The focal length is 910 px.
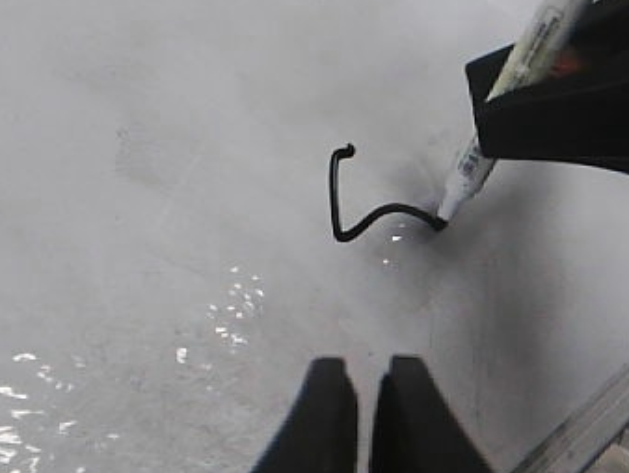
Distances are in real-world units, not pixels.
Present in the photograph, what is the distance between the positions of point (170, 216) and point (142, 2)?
0.075 meters

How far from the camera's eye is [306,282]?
12.95 inches

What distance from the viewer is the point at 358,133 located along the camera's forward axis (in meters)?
0.363

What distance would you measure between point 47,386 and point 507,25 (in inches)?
11.20

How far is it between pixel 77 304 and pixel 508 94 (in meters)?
0.160

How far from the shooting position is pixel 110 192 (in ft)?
0.946

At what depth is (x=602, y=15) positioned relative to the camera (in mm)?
326

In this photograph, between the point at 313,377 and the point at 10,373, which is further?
the point at 10,373

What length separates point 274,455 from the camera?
0.293 ft

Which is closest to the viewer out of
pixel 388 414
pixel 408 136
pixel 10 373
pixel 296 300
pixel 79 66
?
pixel 388 414

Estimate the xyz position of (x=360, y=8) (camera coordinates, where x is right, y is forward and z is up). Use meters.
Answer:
(0.019, 0.378, 0.096)

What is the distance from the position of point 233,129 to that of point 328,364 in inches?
8.82

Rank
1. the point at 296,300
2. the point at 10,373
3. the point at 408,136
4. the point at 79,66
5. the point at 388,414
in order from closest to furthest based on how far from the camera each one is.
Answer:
the point at 388,414 < the point at 10,373 < the point at 79,66 < the point at 296,300 < the point at 408,136

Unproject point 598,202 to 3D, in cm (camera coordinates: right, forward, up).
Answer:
(14.4, 45.9, 1.7)

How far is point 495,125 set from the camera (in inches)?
12.60

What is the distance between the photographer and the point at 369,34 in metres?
0.378

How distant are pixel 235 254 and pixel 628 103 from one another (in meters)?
0.141

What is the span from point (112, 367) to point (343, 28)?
0.555 ft

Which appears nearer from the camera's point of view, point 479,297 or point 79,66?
point 79,66

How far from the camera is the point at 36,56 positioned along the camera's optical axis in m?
0.282

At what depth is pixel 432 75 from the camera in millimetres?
399

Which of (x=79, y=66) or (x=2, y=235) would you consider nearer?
(x=2, y=235)

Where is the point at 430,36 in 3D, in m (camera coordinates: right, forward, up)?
(0.052, 0.403, 0.089)
